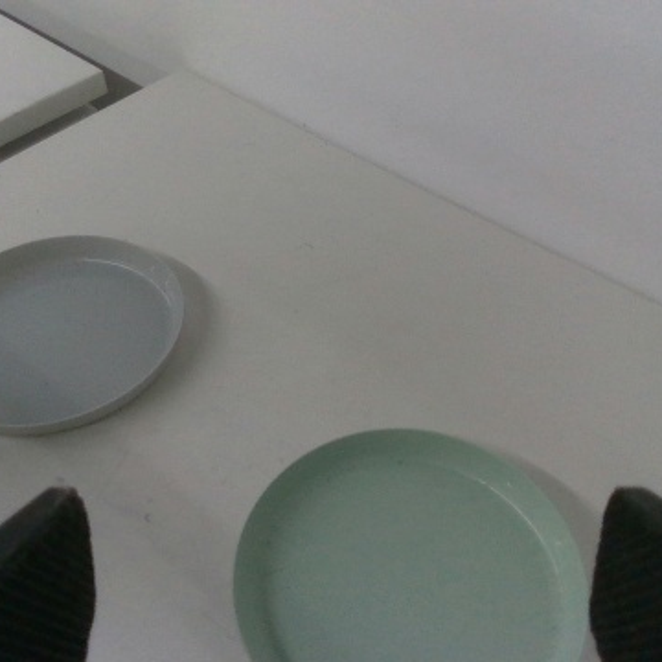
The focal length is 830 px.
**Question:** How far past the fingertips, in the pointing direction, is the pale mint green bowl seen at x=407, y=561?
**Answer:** Approximately 12.0in.

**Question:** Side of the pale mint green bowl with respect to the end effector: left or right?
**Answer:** The pale mint green bowl? right.

